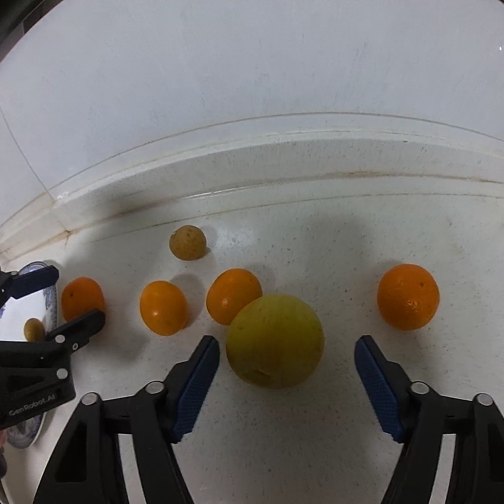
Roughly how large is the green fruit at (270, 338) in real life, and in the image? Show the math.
Physical size ≈ 4.4 cm
Opposite edges: (229, 329), (322, 351)
Size in the image = sqrt((322 - 229)^2 + (351 - 329)^2) = 96 px
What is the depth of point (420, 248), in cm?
17.4
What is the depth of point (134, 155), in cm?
17.1
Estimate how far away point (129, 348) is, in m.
0.140
